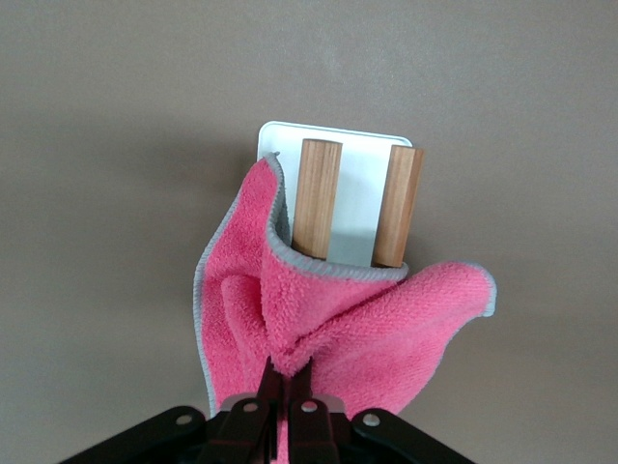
Quick one: depth of point column 463, row 192?
[A] 3 in
[B] 11 in
[C] 7 in
[D] 4 in
[B] 11 in
Quick one: depth of point column 359, row 18?
[A] 9 in
[B] 3 in
[C] 5 in
[A] 9 in
Quick one: depth of point column 477, row 201?
[A] 7 in
[B] 11 in
[B] 11 in
Quick one: depth of the cloth at column 372, row 320?
[A] 6 in
[B] 13 in
[A] 6 in
Quick one: depth of point column 24, row 183?
[A] 4 in
[B] 6 in
[C] 10 in
[C] 10 in
